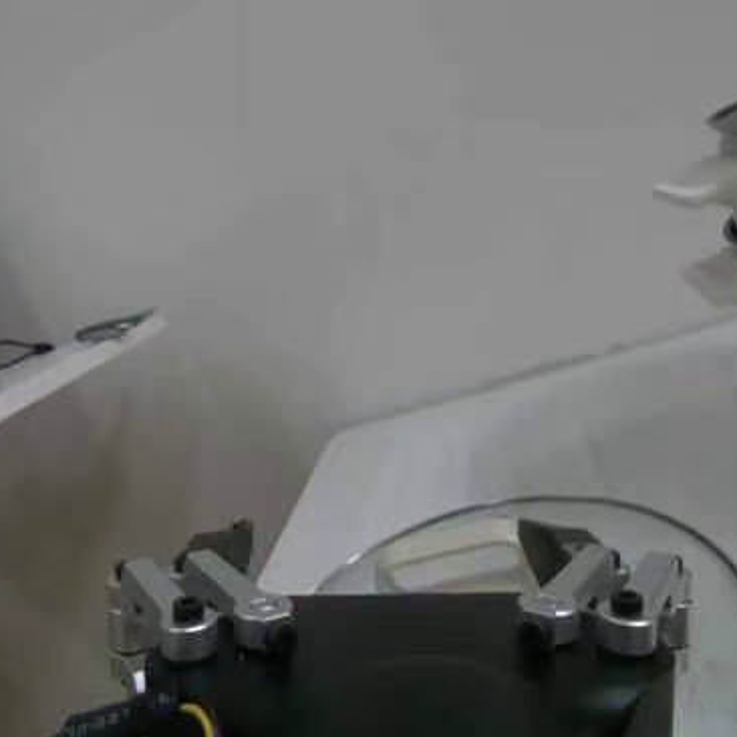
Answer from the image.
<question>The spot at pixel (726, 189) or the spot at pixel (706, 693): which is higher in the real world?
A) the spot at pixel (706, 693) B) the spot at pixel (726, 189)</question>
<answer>B</answer>
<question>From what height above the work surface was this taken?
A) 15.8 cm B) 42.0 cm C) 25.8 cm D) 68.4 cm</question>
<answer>C</answer>
